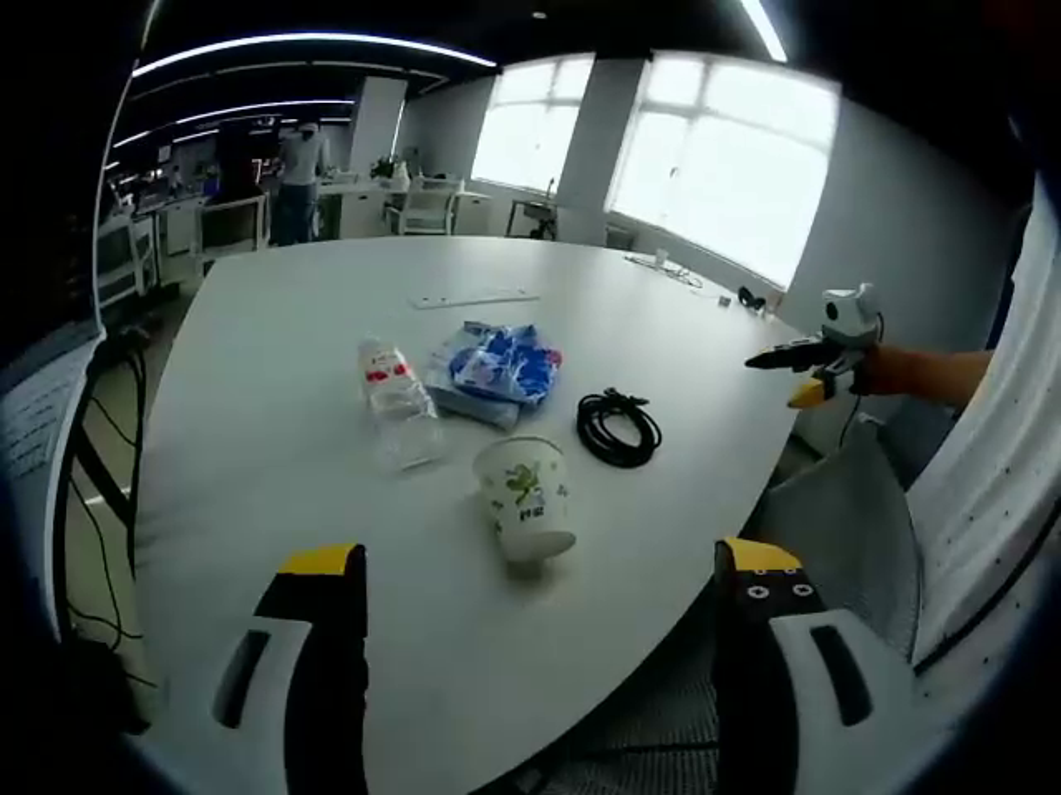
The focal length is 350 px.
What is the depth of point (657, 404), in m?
0.488
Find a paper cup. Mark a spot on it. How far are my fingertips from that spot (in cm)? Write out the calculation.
Where the fingertips would meet: at (533, 528), depth ~ 12.4 cm
Paper cup: at (521, 471), depth ~ 24.7 cm
Forward = object depth - fingertip depth = 24.7 - 12.4 = 12.3 cm
Right of the fingertips ~ -1.1 cm
Down from the fingertips ~ 0.5 cm
Straight-line distance = sqrt(forward**2 + right**2 + down**2) = sqrt(12.3**2 + (-1.1)**2 + 0.5**2) = 12.4 cm
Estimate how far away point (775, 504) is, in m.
0.348
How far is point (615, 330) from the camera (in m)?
0.698
